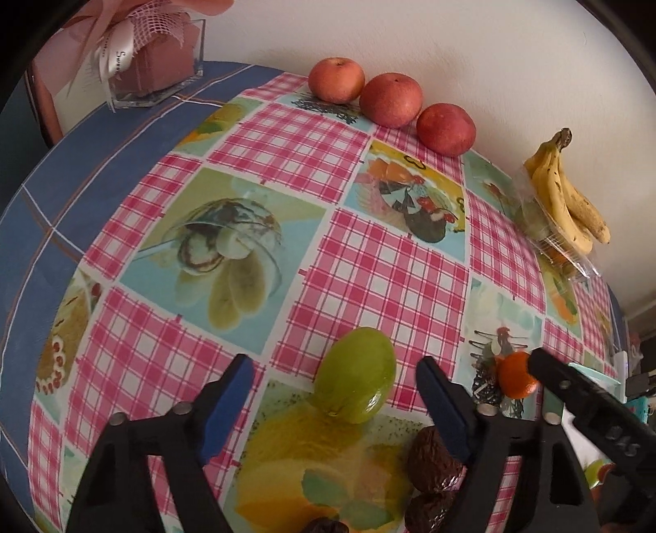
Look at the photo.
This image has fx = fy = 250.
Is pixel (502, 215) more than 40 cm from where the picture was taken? No
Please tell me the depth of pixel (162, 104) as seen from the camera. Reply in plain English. The z-distance from the camera to pixel (162, 104) is 20.3 cm.
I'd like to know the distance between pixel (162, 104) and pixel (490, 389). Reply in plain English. Between pixel (162, 104) and pixel (490, 389), the distance is 47.6 cm.
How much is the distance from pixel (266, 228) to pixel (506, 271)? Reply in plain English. A string stretched from pixel (266, 228) to pixel (506, 271) would measure 22.6 cm.
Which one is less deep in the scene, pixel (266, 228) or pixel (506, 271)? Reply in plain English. Looking at pixel (266, 228) and pixel (506, 271), the camera sits closer to pixel (266, 228).
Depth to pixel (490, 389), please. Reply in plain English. The depth of pixel (490, 389) is 16.3 cm.
